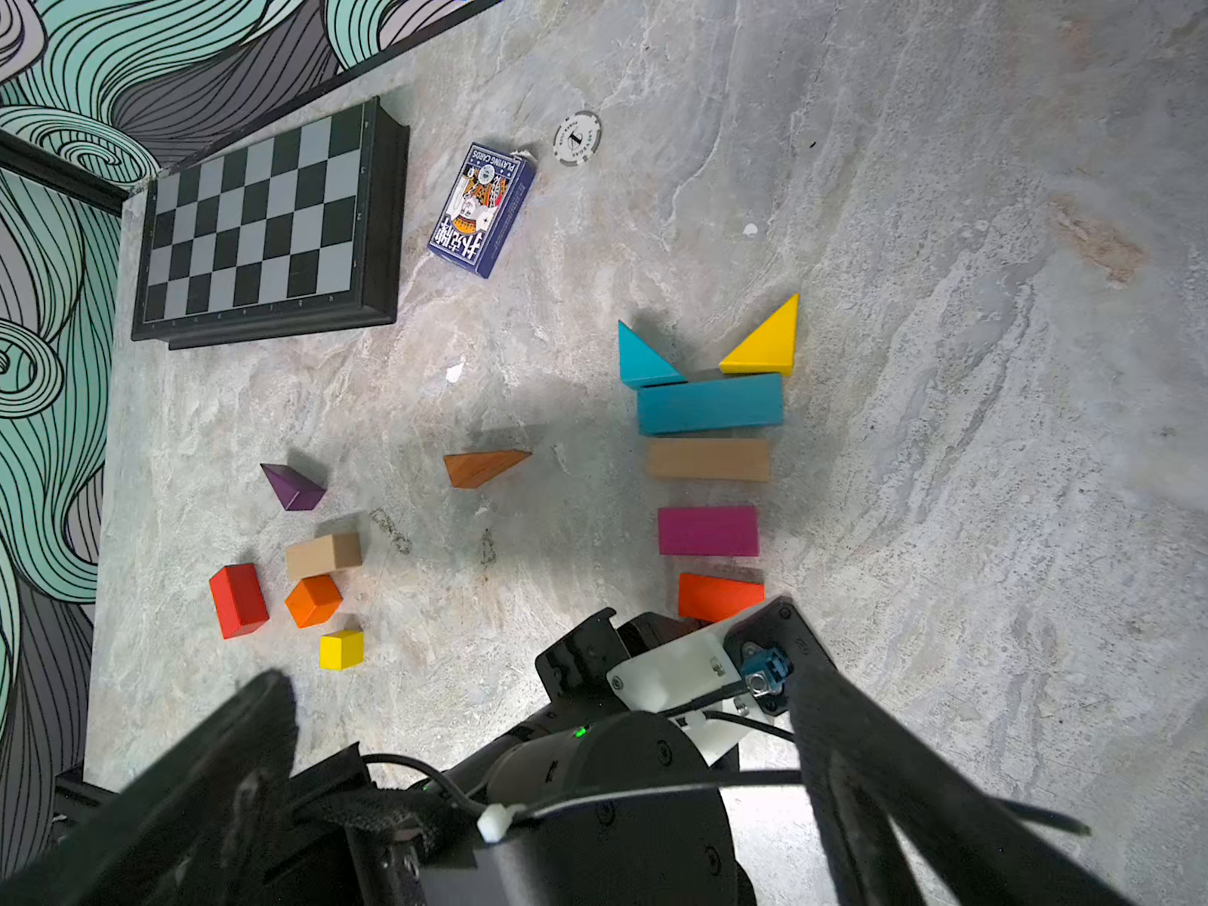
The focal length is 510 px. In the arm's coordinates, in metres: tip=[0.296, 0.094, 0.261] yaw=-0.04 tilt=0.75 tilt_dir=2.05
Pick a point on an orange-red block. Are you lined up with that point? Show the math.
Orange-red block: at (713, 599)
Going straight down, the gripper lands at: (709, 602)
Error right in the picture ≈ 0.003 m
Error up in the picture ≈ 0.002 m
Picture right, in the arm's axes = (cos(yaw), sin(yaw)) = (cos(-0.04), sin(-0.04)) = (0.999, -0.040)
Picture up, in the arm's axes = (-sin(yaw), cos(yaw)) = (0.040, 0.999)
Move = error right × picture right + error up × picture up = 0.003 × (0.999, -0.040) + 0.002 × (0.040, 0.999) = (0.003, 0.002) m
Goal = tip + move = (0.296, 0.094) + (0.003, 0.002) = (0.299, 0.096) m
Distance to move = √(0.003² + 0.002²) = 0.004 m
Lined up (within 0.02 m)? 0.004 < 0.02, so yes
